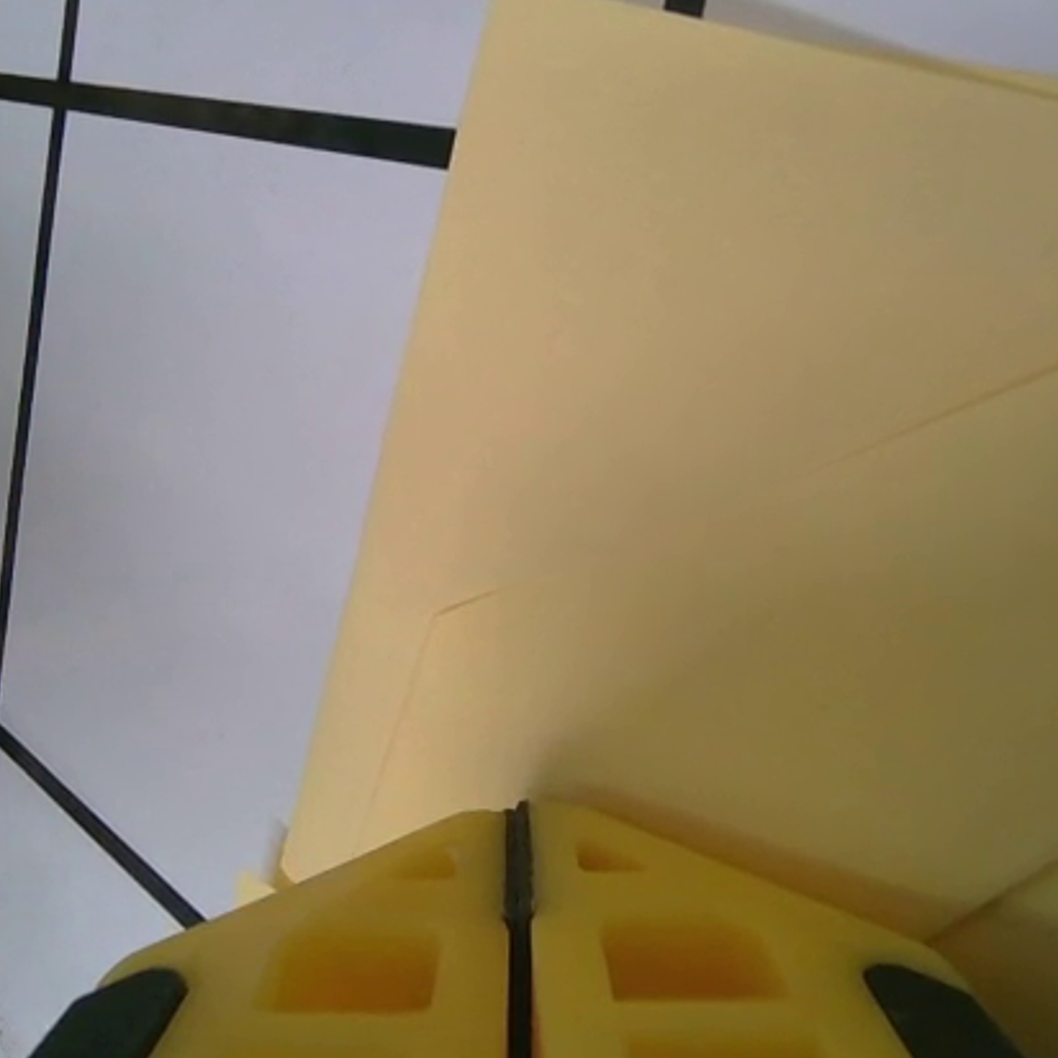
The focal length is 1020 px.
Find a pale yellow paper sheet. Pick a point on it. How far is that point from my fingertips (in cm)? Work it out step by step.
Where the fingertips would meet: pixel (522, 865), depth ≈ 9.3 cm
Pale yellow paper sheet: pixel (851, 478), depth ≈ 7.3 cm
Forward = object depth - fingertip depth = 7.3 - 9.3 = -2.0 cm
Right of the fingertips ≈ 2.3 cm
Down from the fingertips ≈ -3.5 cm
Distance = sqrt(forward^2 + right^2 + down^2) = sqrt((-2.0)^2 + 2.3^2 + (-3.5)^2) = 4.6 cm
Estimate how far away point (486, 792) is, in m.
0.097
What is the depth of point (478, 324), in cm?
9.3
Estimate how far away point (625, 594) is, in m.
0.085
